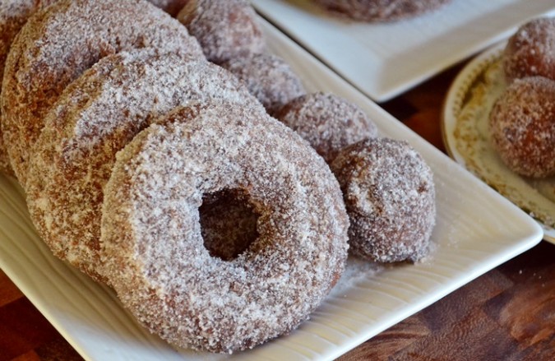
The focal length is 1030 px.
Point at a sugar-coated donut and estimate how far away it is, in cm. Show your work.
Position in the image: (176, 239)
Endpoints: (136, 136), (304, 318)
Apparent size = √((304 - 136)² + (318 - 136)²) = 248 px
Real size ≈ 8.2 cm
Depth = focal length · real size / apparent size = 1030 · 8.2 / 248 = 34.1 cm
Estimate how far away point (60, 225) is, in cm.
35.4
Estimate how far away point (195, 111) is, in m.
0.346
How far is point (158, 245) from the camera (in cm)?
33.0
